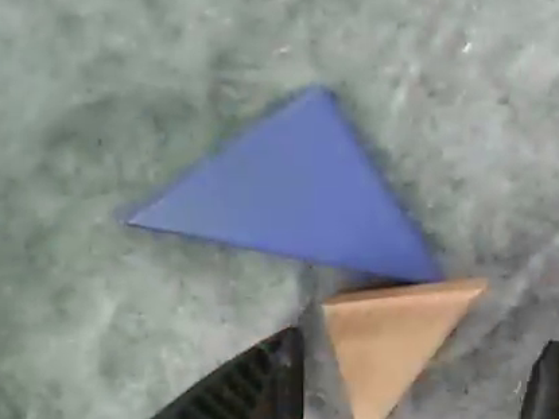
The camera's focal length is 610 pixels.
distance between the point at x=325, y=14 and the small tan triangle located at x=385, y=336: 6 centimetres.
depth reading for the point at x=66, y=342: 14 centimetres.
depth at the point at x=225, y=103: 13 centimetres.
